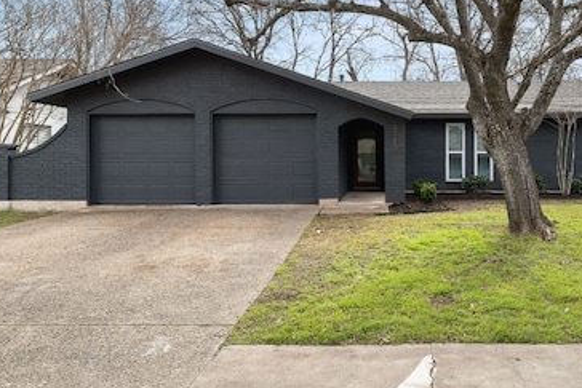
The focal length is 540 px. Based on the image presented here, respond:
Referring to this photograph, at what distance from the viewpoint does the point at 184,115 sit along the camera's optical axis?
14.0 meters

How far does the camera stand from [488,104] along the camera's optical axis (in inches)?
310

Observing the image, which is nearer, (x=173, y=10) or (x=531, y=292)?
(x=531, y=292)

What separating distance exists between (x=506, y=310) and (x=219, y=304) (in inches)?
117

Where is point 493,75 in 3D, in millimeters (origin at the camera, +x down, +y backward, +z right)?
(-1756, -7566, 3005)

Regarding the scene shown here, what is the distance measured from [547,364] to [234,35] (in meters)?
23.3

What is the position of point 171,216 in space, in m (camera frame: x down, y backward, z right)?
(0.48, -12.42, -2.60)

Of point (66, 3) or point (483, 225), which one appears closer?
point (483, 225)

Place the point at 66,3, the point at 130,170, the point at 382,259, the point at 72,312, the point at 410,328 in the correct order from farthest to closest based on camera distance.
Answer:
the point at 66,3, the point at 130,170, the point at 382,259, the point at 72,312, the point at 410,328

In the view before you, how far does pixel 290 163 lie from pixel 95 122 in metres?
5.02

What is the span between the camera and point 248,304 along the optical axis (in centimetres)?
586

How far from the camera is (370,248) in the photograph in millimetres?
8135

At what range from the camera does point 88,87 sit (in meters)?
13.9

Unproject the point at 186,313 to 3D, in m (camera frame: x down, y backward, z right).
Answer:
(1.20, -5.65, -1.03)

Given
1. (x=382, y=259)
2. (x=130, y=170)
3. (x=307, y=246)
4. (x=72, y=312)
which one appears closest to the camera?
(x=72, y=312)

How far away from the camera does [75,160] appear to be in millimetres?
14013

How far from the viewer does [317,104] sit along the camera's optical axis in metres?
13.3

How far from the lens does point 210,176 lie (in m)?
13.7

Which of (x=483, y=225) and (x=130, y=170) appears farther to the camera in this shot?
(x=130, y=170)

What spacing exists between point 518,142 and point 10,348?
6812 millimetres

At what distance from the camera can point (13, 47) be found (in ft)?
58.7

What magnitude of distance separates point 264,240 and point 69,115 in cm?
735

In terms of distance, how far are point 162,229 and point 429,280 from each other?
620cm
